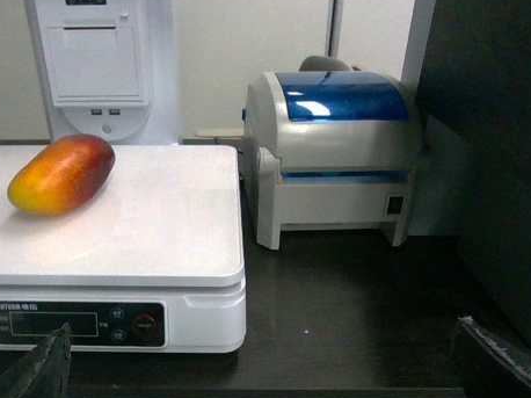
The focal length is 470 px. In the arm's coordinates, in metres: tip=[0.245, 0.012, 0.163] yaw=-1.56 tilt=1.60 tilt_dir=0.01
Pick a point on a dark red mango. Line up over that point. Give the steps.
Dark red mango: at (62, 174)
Going straight down, the gripper lands: below the image
Offset right in the image ≈ -0.145 m
Offset up in the image ≈ 0.302 m
Image right, in the arm's axes = (cos(yaw), sin(yaw)) = (cos(-1.56), sin(-1.56)) = (0.011, -1.000)
Image up, in the arm's axes = (-sin(yaw), cos(yaw)) = (1.000, 0.011)
Move = offset right × image right + offset up × image up = -0.145 × (0.011, -1.000) + 0.302 × (1.000, 0.011) = (0.300, 0.148) m
New position = tip + move = (0.245, 0.012) + (0.300, 0.148) = (0.545, 0.160) m
Length of the move = √(0.300² + 0.148²) = 0.335 m
Lined up to begin with (within 0.02 m)? 0.335 ≥ 0.02, so no
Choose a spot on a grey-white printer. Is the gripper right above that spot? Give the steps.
Grey-white printer: at (332, 157)
Going straight down, the gripper lands: below the image
Offset right in the image ≈ 0.109 m
Offset up in the image ≈ 0.394 m
Image right, in the arm's axes = (cos(yaw), sin(yaw)) = (cos(-1.56), sin(-1.56)) = (0.011, -1.000)
Image up, in the arm's axes = (-sin(yaw), cos(yaw)) = (1.000, 0.011)
Move = offset right × image right + offset up × image up = 0.109 × (0.011, -1.000) + 0.394 × (1.000, 0.011) = (0.395, -0.105) m
New position = tip + move = (0.245, 0.012) + (0.395, -0.105) = (0.640, -0.093) m
Length of the move = √(0.395² + (-0.105)²) = 0.409 m
Lined up (within 0.02 m)? 0.409 ≥ 0.02, so no
